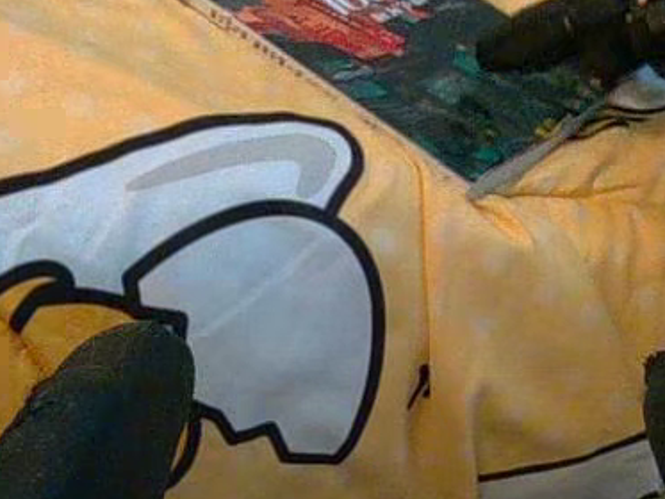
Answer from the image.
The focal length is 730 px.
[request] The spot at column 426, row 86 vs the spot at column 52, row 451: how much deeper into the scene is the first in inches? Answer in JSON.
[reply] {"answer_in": 11.1}
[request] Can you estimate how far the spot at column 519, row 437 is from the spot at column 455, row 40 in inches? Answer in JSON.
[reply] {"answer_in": 8.0}
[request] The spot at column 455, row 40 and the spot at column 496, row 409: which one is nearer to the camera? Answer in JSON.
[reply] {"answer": "spot at column 496, row 409"}
